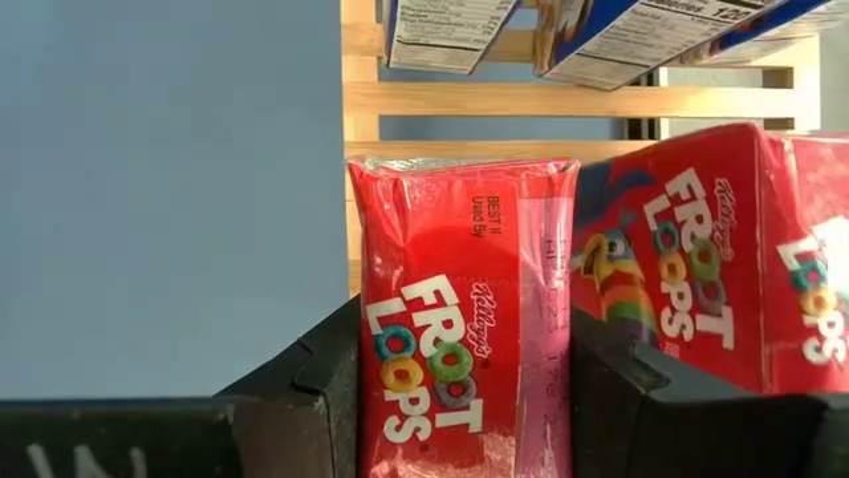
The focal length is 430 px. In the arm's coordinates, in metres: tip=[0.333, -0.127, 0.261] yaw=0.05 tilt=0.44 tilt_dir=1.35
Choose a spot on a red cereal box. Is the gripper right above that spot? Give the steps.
Red cereal box: pixel (467, 219)
Where the gripper would land: (463, 309)
Gap right in the picture ~ -0.006 m
Gap up in the picture ~ 0.019 m
Picture right, in the arm's axes = (cos(yaw), sin(yaw)) = (cos(0.05), sin(0.05)) = (0.999, 0.050)
Picture up, in the arm's axes = (-sin(yaw), cos(yaw)) = (-0.050, 0.999)
Move = gap right * picture right + gap up * picture up = -0.006 * (0.999, 0.050) + 0.019 * (-0.050, 0.999) = (-0.007, 0.019) m
Goal = tip + move = (0.333, -0.127) + (-0.007, 0.019) = (0.326, -0.108) m
Distance to move = sqrt((-0.007)**2 + 0.019**2) = 0.02025 m
Lined up (within 0.02 m)? 0.02025 >= 0.02, so no
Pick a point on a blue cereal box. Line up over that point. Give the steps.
Blue cereal box: pixel (441, 31)
Where the gripper would land: (463, 309)
Gap right in the picture ~ 0.001 m
Gap up in the picture ~ 0.094 m
Picture right, in the arm's axes = (cos(yaw), sin(yaw)) = (cos(0.05), sin(0.05)) = (0.999, 0.050)
Picture up, in the arm's axes = (-sin(yaw), cos(yaw)) = (-0.050, 0.999)
Move = gap right * picture right + gap up * picture up = 0.001 * (0.999, 0.050) + 0.094 * (-0.050, 0.999) = (-0.004, 0.094) m
Goal = tip + move = (0.333, -0.127) + (-0.004, 0.094) = (0.329, -0.033) m
Distance to move = sqrt((-0.004)**2 + 0.094**2) = 0.094 m
Lined up before the move (within 0.02 m)? 0.094 >= 0.02, so no
